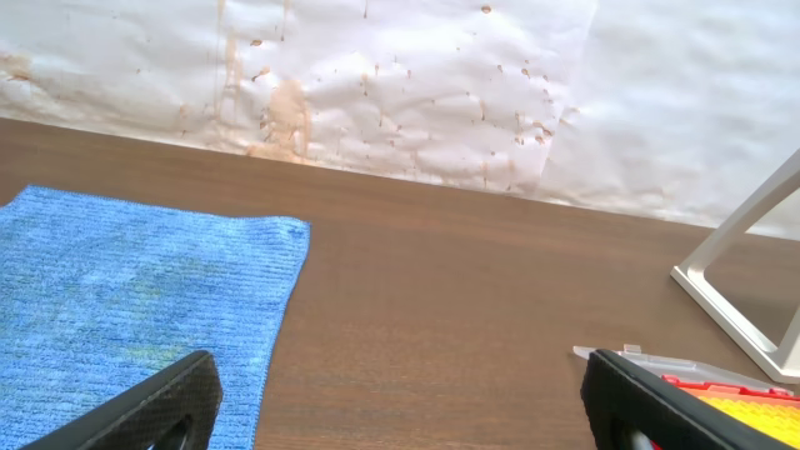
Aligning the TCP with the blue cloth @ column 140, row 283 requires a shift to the left.
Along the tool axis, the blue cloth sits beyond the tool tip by 0.197 m.
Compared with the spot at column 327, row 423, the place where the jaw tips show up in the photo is higher.
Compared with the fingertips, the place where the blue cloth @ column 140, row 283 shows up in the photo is higher.
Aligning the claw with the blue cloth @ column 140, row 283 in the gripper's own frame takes 0.224 m to the left and 0.120 m down.
